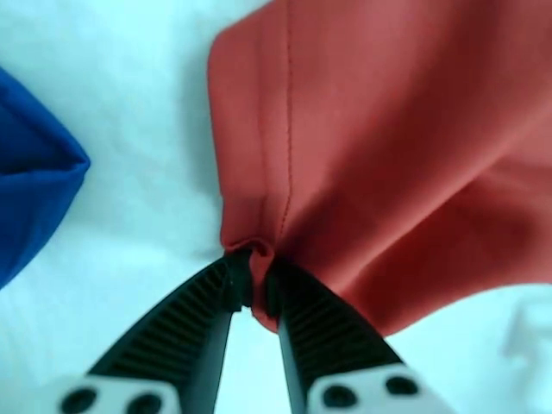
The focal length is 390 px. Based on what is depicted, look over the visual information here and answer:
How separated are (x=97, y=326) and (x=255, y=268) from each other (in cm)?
6.7

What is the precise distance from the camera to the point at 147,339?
0.09 meters

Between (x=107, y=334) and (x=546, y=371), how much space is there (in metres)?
0.17

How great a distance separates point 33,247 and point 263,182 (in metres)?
0.07

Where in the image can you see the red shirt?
(389, 156)

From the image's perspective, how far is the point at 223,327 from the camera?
10.7 cm

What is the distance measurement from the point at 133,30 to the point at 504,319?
154 millimetres

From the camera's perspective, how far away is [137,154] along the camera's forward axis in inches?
4.37

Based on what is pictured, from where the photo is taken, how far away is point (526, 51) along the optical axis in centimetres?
9.7

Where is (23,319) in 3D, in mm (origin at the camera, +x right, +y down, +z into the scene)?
(-91, 40, 141)

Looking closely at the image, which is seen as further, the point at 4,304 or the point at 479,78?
the point at 4,304

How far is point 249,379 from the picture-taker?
0.517 feet

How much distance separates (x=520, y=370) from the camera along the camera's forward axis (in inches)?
6.20

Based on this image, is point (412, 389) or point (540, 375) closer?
point (412, 389)

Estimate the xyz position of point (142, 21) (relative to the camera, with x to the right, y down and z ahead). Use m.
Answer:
(-0.032, -0.045, 0.095)

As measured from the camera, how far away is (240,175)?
112 millimetres

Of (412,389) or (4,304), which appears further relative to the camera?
(4,304)

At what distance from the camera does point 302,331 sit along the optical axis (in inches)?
3.66
